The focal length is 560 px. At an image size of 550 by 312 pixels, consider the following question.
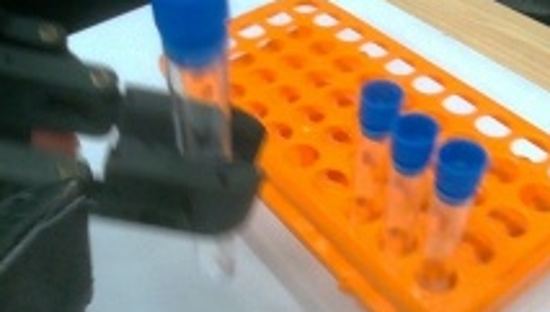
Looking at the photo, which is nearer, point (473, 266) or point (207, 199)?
point (207, 199)

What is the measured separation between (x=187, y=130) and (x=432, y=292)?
0.137m

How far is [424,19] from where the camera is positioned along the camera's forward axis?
1.605 feet

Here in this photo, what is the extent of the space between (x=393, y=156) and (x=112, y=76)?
101 millimetres

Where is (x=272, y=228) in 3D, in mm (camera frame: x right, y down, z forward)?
(-1, 40, 311)

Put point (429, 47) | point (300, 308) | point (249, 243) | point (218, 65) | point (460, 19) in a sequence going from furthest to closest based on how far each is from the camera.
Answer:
point (460, 19) > point (429, 47) > point (249, 243) > point (300, 308) > point (218, 65)

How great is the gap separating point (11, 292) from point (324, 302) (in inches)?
8.87

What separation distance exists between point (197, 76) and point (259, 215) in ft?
0.676

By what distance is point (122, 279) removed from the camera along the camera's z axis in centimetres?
29.3

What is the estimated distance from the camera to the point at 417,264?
23.2 cm

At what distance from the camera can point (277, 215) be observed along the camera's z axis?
11.98 inches

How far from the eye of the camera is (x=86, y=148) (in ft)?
1.202

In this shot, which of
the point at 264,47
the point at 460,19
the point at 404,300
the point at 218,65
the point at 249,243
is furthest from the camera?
the point at 460,19

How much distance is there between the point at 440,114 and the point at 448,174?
4.83 inches

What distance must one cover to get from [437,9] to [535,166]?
0.268m

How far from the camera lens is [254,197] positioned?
0.464 feet

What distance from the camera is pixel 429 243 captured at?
0.213m

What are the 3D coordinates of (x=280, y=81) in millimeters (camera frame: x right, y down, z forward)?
(3, -43, 327)

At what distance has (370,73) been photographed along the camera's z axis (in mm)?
328

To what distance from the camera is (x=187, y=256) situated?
30.2 centimetres

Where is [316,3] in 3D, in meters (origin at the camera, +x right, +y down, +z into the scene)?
(0.028, -0.103, 0.386)

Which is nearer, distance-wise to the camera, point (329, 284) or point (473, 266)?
point (473, 266)
